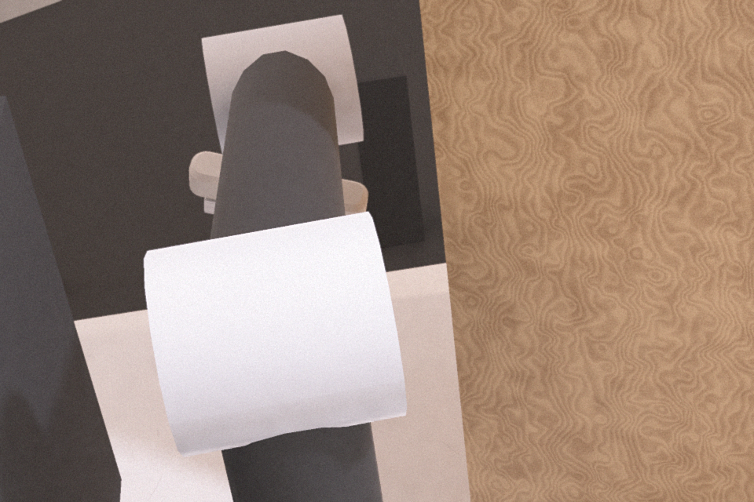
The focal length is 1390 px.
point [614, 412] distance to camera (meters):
0.959
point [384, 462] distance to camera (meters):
1.236
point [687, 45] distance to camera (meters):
0.776
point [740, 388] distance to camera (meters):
0.900
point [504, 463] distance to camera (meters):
1.035
